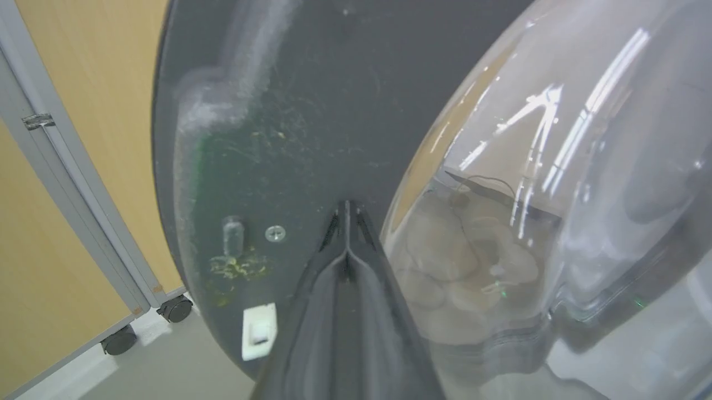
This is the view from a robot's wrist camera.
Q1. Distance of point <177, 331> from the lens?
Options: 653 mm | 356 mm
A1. 653 mm

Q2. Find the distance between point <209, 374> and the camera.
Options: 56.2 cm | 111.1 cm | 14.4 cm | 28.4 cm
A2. 56.2 cm

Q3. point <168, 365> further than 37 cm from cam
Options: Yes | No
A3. Yes

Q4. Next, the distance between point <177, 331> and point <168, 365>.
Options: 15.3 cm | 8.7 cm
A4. 8.7 cm

